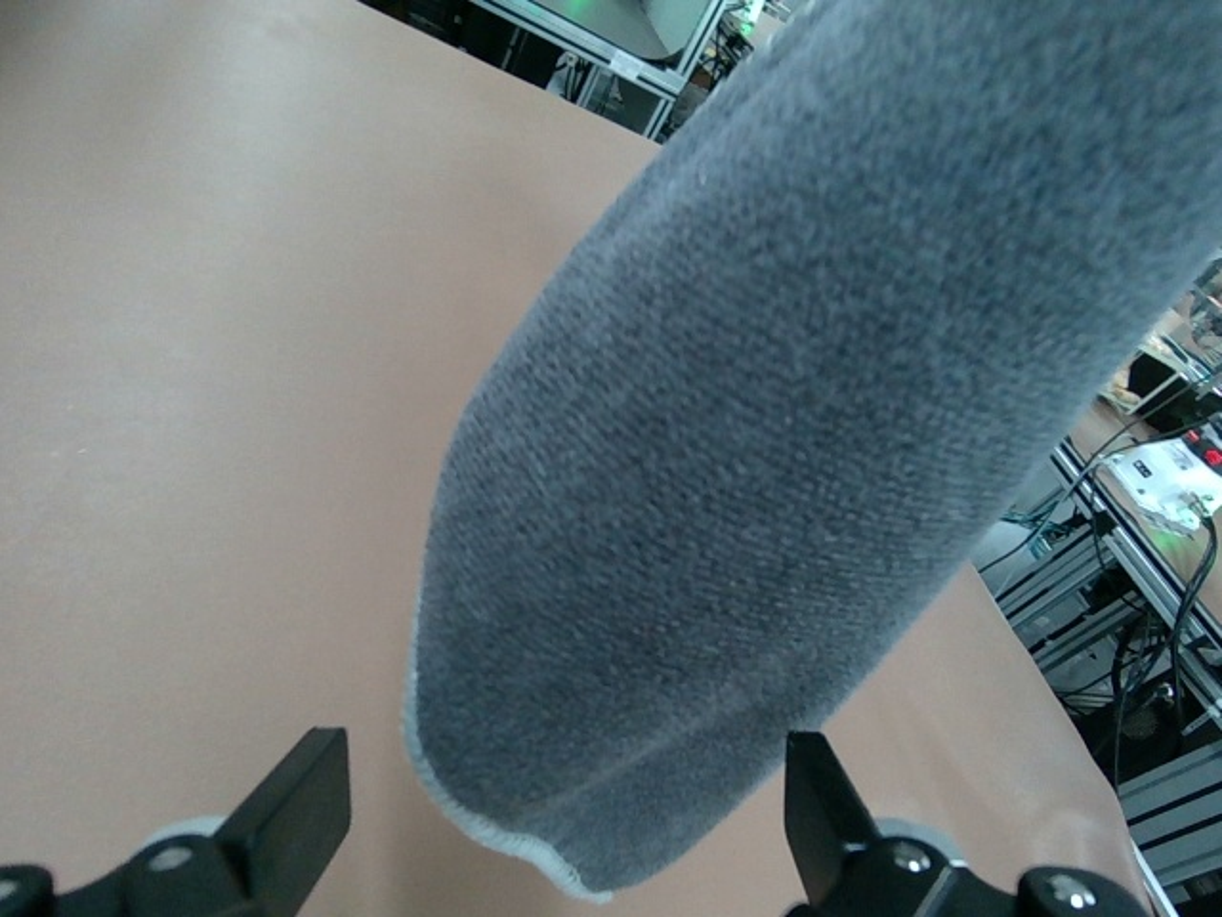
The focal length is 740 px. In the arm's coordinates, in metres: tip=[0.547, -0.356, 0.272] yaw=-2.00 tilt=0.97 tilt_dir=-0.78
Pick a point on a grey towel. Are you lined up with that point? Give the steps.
Grey towel: at (774, 396)
Spot straight below the gripper: (529, 788)
Error right in the picture ≈ 0.001 m
Error up in the picture ≈ 0.028 m
Picture right, in the arm's axes = (cos(yaw), sin(yaw)) = (cos(-2.00), sin(-2.00)) = (-0.416, -0.909)
Picture up, in the arm's axes = (-sin(yaw), cos(yaw)) = (0.909, -0.416)
Move = error right × picture right + error up × picture up = 0.001 × (-0.416, -0.909) + 0.028 × (0.909, -0.416) = (0.025, -0.013) m
Target = tip + move = (0.547, -0.356) + (0.025, -0.013) = (0.572, -0.369) m
Length of the move = √(0.025² + (-0.013)²) = 0.028 m
Lined up (within 0.02 m)? 0.028 ≥ 0.02, so no
